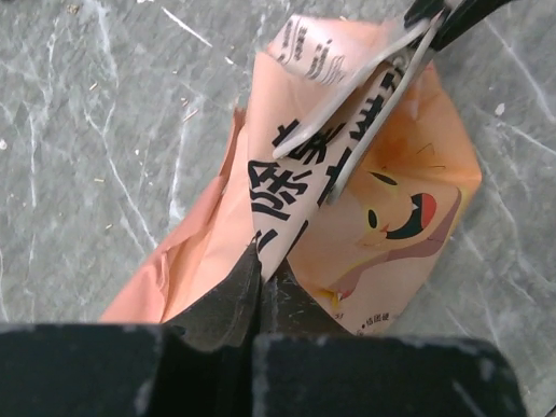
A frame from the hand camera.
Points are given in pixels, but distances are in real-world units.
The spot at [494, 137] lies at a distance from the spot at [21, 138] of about 37.5 centimetres.
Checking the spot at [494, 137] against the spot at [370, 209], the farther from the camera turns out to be the spot at [494, 137].
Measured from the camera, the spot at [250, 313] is 8.7 centimetres away.
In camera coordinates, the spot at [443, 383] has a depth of 3.2 centimetres.
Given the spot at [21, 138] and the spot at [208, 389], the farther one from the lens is the spot at [21, 138].
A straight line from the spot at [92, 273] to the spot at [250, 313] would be 28.1 centimetres long.
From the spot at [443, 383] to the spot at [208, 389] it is 2.9 centimetres.
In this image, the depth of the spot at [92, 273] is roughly 32.9 centimetres.
